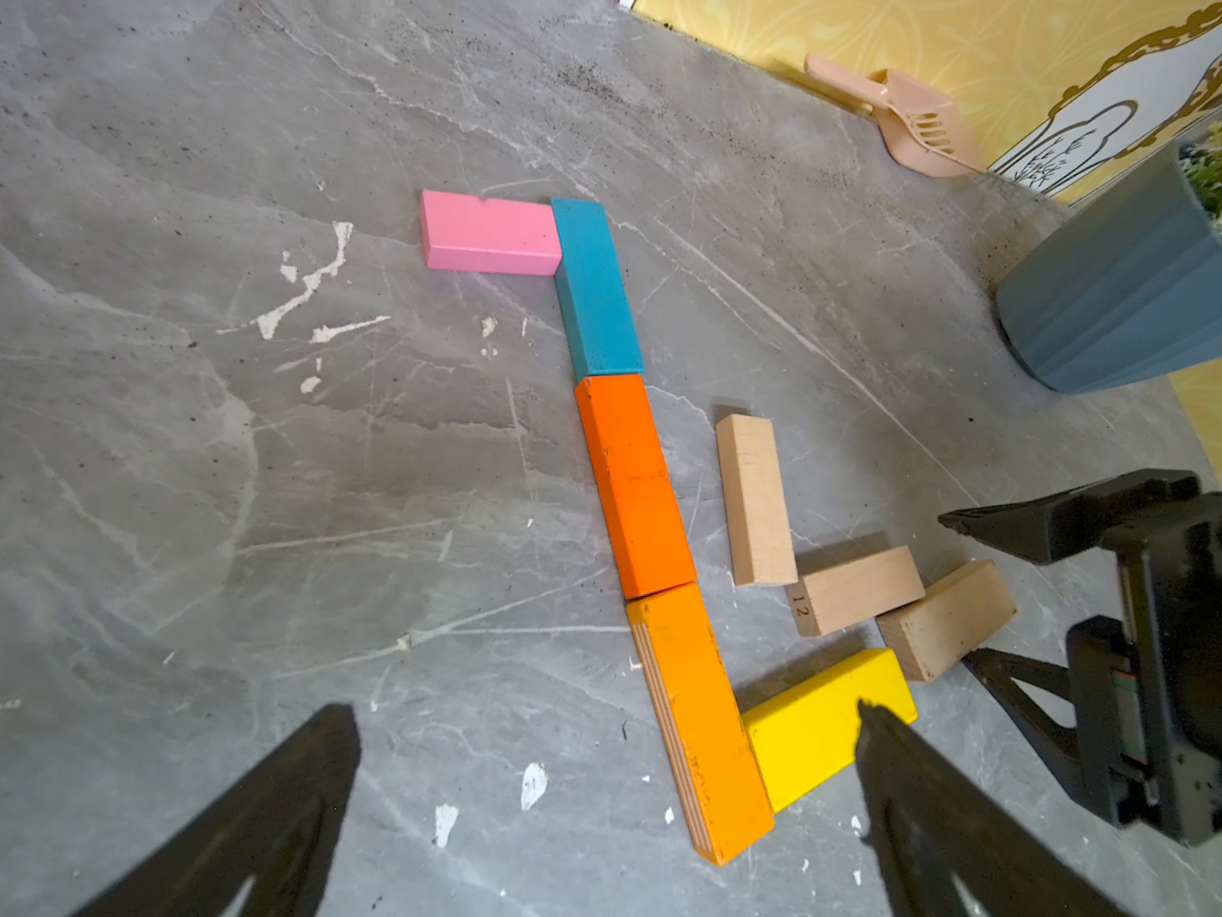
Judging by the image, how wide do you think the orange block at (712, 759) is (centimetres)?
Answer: around 3.1 centimetres
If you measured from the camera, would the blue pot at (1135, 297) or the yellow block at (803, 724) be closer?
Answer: the yellow block
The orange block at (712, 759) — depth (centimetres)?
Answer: around 18.9 centimetres
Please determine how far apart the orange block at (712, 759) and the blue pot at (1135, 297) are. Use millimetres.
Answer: around 383 millimetres
